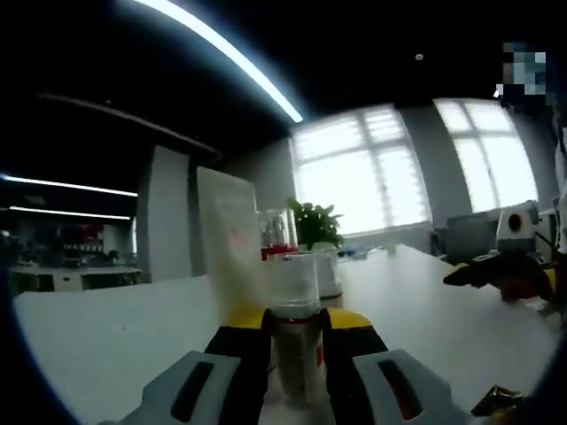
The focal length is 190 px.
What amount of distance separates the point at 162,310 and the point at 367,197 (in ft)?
7.71

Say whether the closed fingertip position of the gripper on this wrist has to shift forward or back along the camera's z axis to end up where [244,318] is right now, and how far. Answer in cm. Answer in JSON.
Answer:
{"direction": "back", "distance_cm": 3.0}

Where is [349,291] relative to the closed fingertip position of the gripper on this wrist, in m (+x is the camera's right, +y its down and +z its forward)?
(0.141, 0.115, 0.299)

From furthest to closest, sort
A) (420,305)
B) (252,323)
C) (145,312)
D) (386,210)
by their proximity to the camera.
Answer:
(386,210) > (145,312) > (420,305) > (252,323)

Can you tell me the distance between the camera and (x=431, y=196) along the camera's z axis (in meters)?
1.86

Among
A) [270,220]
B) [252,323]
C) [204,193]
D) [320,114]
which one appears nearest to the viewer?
[252,323]

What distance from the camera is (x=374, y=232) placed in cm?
216.3

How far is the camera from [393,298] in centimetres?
30.6

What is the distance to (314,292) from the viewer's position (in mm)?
103

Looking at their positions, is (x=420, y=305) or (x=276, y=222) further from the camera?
(x=420, y=305)

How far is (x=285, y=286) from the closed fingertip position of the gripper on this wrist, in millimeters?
27

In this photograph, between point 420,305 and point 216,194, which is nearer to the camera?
point 216,194

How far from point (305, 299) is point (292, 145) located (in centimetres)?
287.6

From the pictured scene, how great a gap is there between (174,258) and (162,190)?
0.97 meters

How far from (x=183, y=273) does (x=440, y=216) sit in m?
3.51

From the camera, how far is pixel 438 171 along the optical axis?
71.24 inches

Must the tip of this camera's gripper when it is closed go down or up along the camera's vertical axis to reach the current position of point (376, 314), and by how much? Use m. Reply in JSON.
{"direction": "down", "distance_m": 0.095}

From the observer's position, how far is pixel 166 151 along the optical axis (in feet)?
7.42

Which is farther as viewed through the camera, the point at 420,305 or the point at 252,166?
the point at 252,166

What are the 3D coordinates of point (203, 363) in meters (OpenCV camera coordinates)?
(-0.033, 0.052, 0.050)

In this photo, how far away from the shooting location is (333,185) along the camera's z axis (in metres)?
2.44

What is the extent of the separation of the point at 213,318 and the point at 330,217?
74.6 cm

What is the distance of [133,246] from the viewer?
10.951ft

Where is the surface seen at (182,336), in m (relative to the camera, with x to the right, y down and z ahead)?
(-0.169, 0.175, 0.216)

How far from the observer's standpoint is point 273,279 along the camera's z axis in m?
0.10

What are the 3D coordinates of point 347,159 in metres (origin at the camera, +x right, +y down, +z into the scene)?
(0.749, -0.865, 2.373)

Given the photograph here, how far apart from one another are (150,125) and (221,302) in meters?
2.78
